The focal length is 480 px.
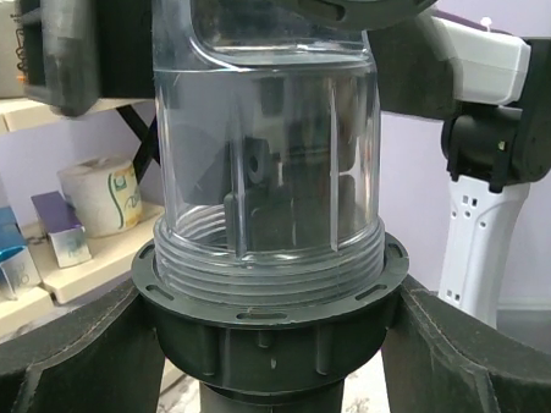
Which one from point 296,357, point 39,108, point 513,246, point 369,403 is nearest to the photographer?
point 296,357

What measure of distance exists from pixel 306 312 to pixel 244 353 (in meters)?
0.015

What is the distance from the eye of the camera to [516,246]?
31.09 inches

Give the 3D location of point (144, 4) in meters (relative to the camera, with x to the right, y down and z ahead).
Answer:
(-0.045, -0.070, 0.168)

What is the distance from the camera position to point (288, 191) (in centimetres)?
9.5

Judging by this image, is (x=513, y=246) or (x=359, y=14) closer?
(x=359, y=14)

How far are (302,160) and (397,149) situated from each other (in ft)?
2.345

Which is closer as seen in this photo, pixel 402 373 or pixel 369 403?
pixel 402 373

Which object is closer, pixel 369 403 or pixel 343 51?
pixel 343 51

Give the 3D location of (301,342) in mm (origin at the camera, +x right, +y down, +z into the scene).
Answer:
(5, 28, 97)

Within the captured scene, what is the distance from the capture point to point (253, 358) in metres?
0.097

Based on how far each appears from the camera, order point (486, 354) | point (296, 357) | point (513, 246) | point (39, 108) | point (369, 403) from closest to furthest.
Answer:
point (486, 354)
point (296, 357)
point (39, 108)
point (369, 403)
point (513, 246)

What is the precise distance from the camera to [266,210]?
0.096 meters

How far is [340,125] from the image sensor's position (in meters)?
0.096

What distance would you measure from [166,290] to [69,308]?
20.79 inches

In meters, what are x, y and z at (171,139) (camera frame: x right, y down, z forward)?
(-0.021, -0.014, 0.100)

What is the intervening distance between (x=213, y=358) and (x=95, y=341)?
2.4 centimetres

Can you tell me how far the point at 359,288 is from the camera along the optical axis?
0.340 feet

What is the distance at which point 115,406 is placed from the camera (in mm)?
100

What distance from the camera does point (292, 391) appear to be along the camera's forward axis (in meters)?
0.100

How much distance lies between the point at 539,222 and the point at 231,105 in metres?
0.809

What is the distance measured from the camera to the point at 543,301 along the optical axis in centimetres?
80.7

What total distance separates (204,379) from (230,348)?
1.1cm
